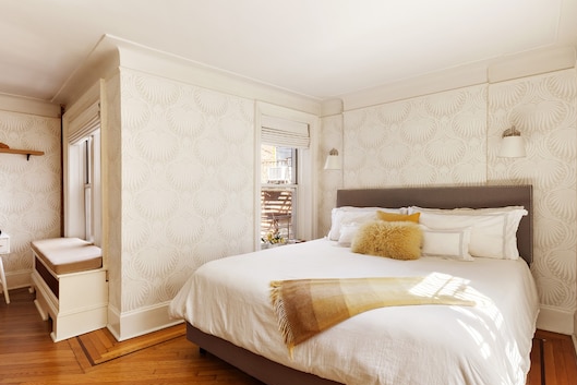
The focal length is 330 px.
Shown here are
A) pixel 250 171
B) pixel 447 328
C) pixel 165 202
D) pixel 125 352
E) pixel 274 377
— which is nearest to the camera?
pixel 447 328

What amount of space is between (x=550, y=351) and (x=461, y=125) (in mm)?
1996

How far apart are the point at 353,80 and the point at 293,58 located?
0.87 meters

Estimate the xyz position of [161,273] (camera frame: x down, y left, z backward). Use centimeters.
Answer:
(71, 112, -293)

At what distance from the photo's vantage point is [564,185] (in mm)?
2738

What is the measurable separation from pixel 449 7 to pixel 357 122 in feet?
6.35

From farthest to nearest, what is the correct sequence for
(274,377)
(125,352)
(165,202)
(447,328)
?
(165,202) > (125,352) > (274,377) > (447,328)

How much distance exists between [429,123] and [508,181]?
0.92 metres

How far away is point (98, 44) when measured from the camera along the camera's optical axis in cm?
260

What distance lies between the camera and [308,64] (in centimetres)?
311

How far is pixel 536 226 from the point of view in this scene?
9.40 feet

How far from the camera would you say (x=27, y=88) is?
3738 millimetres

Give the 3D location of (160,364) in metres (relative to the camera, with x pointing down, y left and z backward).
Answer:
(1.20, 0.89, -2.30)

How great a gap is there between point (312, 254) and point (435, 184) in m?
1.58

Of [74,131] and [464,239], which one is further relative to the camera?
[74,131]

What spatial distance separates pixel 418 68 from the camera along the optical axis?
3175 mm

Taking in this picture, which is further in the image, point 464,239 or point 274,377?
point 464,239

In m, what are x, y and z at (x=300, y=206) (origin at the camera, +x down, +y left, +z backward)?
(0.19, -0.16, -4.44)

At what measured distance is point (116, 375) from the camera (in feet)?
7.11

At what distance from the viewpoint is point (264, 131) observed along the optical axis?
389 cm

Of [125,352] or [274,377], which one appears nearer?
[274,377]

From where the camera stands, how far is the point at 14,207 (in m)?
4.05

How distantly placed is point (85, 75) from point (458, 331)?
371cm
